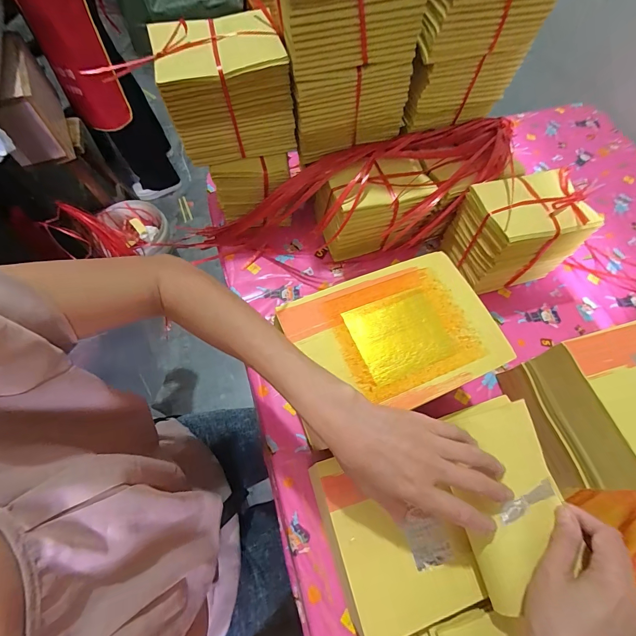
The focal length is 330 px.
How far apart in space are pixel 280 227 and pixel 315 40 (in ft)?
0.94

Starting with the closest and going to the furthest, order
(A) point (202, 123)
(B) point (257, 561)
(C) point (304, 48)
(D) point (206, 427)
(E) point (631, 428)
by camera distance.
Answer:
(E) point (631, 428), (C) point (304, 48), (A) point (202, 123), (B) point (257, 561), (D) point (206, 427)

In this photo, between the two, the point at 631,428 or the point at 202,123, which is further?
the point at 202,123

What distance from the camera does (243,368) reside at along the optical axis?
4.029ft

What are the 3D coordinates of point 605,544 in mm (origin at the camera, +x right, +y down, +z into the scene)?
(235, 184, 274)

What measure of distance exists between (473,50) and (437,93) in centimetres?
6.3

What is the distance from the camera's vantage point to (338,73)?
415 mm

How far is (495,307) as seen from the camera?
0.58 metres

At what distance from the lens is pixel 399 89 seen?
45.6 centimetres

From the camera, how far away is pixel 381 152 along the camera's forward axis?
1.619 ft

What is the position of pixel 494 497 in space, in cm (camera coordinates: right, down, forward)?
(15.0, 15.2, 28.6)

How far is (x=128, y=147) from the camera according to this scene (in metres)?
1.58

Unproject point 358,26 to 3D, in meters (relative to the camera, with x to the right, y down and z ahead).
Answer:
(0.047, -0.336, 0.372)

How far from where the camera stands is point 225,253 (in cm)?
58.9

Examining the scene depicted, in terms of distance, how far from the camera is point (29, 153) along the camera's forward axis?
0.94 m

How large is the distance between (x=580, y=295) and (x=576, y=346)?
0.29 meters

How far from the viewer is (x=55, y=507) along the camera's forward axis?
0.21 meters

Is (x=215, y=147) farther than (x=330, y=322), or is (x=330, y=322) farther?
(x=215, y=147)

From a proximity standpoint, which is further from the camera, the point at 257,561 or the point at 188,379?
the point at 188,379

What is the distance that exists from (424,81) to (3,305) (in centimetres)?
53.1

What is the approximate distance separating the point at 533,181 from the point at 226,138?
46.9 cm

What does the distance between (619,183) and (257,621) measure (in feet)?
3.52

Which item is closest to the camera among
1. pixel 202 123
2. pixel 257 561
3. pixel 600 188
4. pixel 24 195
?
pixel 202 123
